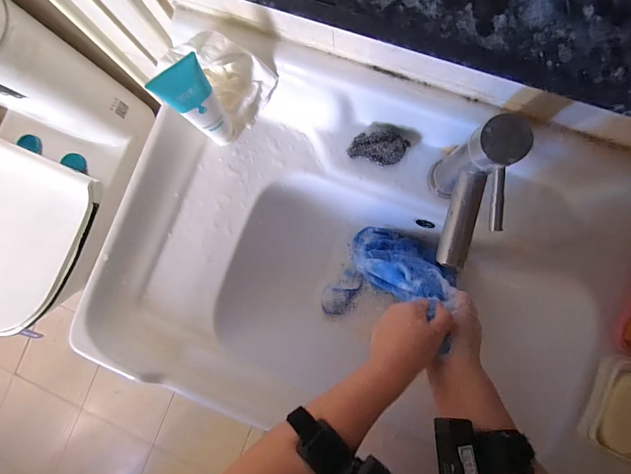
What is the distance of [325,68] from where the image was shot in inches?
16.40

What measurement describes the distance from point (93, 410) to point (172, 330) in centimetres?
110.8

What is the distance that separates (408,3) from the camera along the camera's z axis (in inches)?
6.78

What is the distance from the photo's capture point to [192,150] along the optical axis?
0.50 metres

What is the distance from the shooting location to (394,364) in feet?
1.14

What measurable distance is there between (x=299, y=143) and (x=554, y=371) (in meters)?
0.48

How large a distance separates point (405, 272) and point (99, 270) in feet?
1.37

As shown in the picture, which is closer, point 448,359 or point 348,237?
point 448,359

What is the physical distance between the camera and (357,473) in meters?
0.30

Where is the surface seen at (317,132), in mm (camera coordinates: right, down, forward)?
(3, -150, 482)

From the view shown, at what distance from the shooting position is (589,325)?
0.44 metres

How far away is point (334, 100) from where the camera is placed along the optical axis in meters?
0.45

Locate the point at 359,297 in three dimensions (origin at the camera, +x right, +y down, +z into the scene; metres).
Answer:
(0.074, 0.102, 0.568)

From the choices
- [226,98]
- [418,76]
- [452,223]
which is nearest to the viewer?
[452,223]

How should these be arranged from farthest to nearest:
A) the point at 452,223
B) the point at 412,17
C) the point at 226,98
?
the point at 226,98 > the point at 452,223 > the point at 412,17

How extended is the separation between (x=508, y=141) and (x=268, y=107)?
12.67 inches

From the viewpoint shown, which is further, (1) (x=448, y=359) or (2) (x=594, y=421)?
(2) (x=594, y=421)

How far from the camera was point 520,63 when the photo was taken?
6.61 inches

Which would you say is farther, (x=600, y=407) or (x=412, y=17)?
(x=600, y=407)

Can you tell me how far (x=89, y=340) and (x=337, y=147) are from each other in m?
0.43

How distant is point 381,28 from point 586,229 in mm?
419

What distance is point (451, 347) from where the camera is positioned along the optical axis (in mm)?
371

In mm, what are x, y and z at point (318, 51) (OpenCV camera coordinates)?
(4, -223, 405)
